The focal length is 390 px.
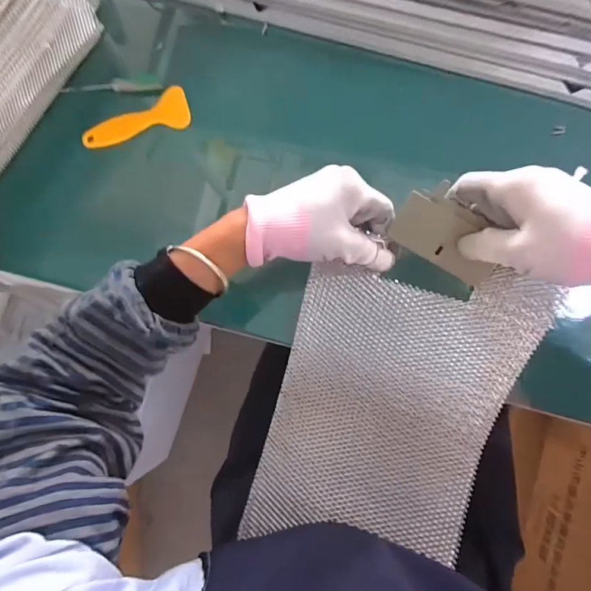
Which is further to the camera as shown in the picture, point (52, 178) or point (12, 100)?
point (52, 178)

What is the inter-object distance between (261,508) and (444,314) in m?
0.260

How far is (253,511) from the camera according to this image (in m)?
0.384

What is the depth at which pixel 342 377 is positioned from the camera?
1.256ft

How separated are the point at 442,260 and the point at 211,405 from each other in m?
1.109

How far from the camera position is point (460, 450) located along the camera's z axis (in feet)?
1.210

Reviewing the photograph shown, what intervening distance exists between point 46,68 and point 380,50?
0.374 metres

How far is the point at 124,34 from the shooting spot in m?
0.797

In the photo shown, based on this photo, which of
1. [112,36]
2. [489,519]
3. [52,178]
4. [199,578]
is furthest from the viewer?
[112,36]

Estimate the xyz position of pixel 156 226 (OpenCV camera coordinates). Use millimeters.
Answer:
(-248, -123, 689)

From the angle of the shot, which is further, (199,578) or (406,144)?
(406,144)

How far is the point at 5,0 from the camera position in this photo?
0.353 meters

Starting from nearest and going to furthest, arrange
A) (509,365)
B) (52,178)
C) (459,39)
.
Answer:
(509,365)
(459,39)
(52,178)

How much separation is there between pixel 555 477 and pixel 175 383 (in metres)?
1.288

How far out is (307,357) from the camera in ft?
1.262

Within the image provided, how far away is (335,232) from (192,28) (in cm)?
88.3

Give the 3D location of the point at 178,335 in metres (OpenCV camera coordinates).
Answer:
(-0.091, 0.031, 0.298)

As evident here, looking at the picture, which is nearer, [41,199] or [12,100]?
[12,100]

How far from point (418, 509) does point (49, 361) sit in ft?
1.142

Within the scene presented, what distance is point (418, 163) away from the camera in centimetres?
85.9

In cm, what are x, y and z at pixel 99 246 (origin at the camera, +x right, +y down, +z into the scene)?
(-30.5, -7.6, 60.0)

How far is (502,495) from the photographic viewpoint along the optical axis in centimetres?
48.5

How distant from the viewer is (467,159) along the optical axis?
0.797 meters
